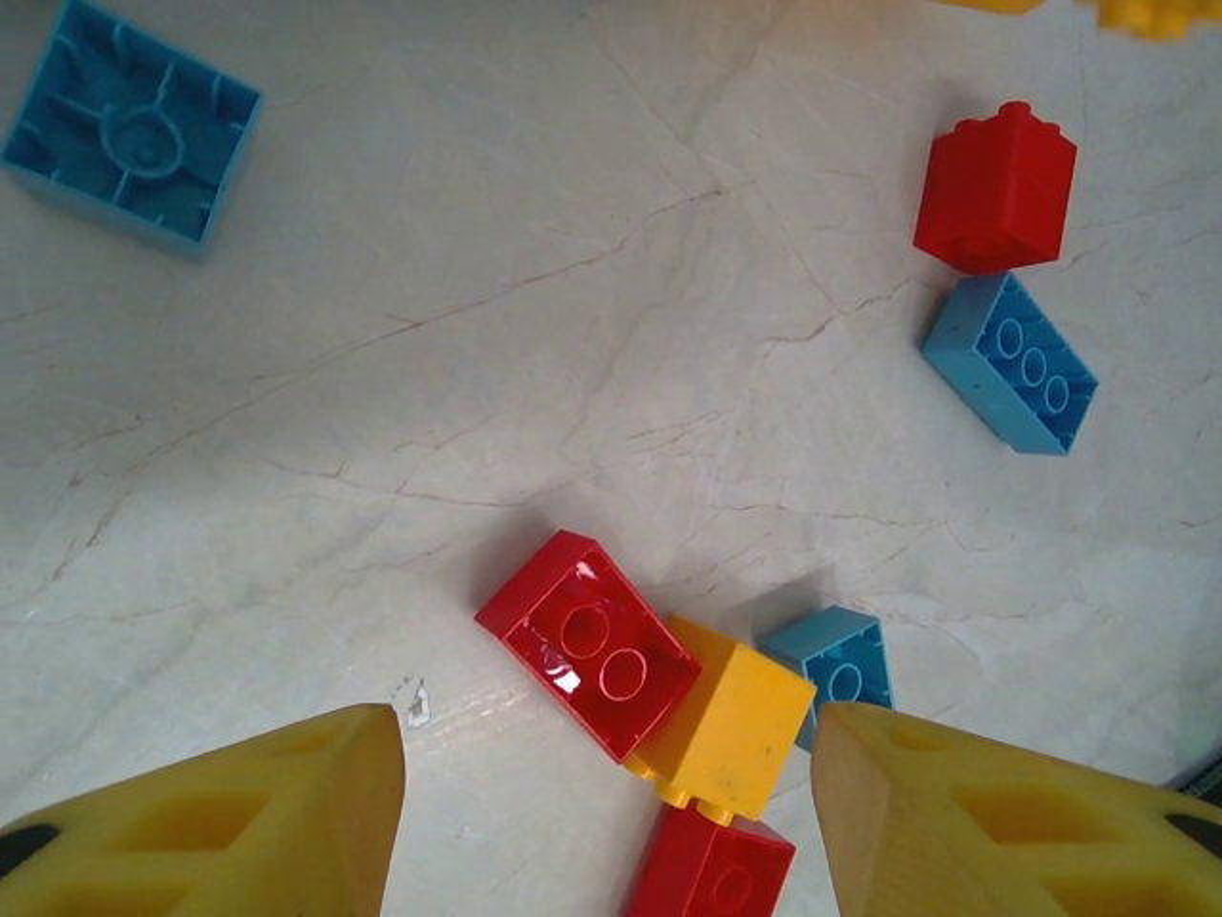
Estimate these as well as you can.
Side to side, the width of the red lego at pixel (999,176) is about 0.04 meters.
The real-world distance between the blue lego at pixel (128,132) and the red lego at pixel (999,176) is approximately 0.23 meters.
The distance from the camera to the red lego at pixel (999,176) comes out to 0.23 meters.
